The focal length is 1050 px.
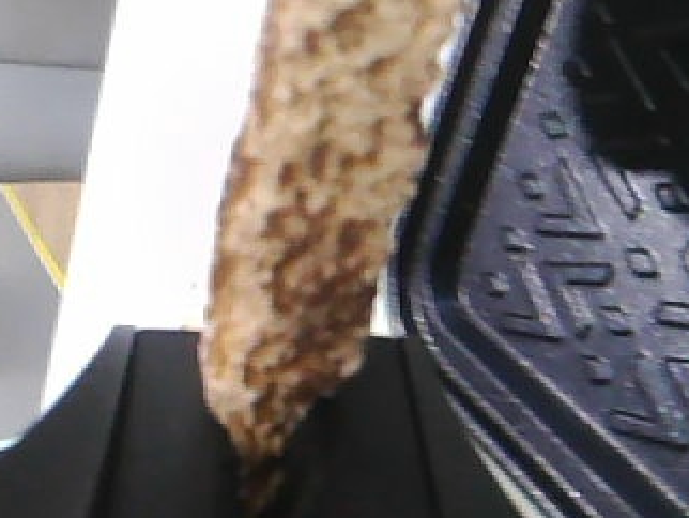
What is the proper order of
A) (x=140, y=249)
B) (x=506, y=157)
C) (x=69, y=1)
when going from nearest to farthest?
1. (x=506, y=157)
2. (x=140, y=249)
3. (x=69, y=1)

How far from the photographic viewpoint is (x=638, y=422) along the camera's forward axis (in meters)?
0.21

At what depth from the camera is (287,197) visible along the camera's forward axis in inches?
3.49

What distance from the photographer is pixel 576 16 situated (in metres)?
0.22

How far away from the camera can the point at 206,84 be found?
46.6 cm

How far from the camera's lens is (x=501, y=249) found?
0.775 feet

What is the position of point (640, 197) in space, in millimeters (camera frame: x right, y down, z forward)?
(56, -12, 206)

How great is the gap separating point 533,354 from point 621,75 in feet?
0.20

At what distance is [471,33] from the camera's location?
0.24 metres

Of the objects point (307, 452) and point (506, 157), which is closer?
point (307, 452)

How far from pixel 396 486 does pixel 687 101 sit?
13.0 cm

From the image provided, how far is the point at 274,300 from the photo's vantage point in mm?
93

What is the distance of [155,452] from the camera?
3.67 inches

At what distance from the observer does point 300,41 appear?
83mm

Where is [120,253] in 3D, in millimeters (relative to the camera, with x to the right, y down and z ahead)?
(-118, -3, 548)

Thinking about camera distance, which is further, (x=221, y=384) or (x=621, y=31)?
(x=621, y=31)

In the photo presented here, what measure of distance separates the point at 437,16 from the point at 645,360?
0.14 meters

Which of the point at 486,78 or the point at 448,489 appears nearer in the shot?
the point at 448,489

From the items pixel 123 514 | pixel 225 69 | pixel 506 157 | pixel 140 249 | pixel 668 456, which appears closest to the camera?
pixel 123 514

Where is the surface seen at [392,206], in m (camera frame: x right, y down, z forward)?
(0.004, -0.005, 0.091)

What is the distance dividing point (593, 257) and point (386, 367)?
4.71 inches
